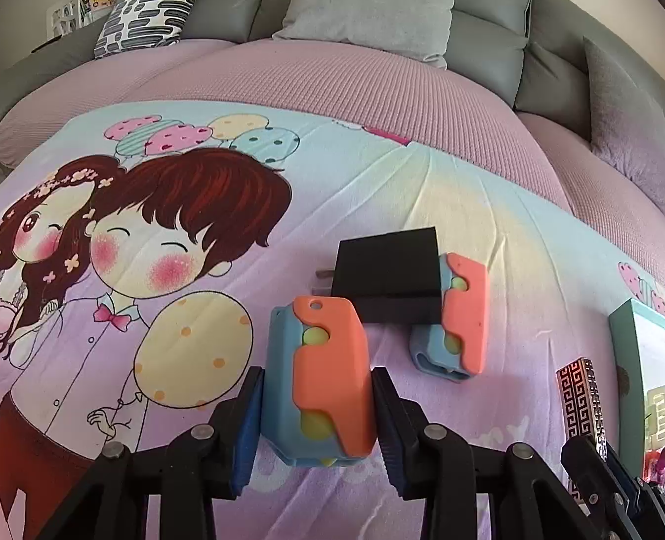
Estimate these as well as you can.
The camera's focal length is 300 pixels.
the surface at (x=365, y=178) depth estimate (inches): 8.8
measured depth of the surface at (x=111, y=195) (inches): 7.1
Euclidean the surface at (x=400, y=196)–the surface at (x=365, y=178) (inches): 1.2
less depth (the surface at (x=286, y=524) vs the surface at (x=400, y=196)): surface at (x=286, y=524)
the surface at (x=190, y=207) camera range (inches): 7.2
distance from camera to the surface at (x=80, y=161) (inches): 8.0
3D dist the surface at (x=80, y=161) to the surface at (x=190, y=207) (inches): 6.4
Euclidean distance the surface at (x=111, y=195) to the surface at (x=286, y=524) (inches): 9.4
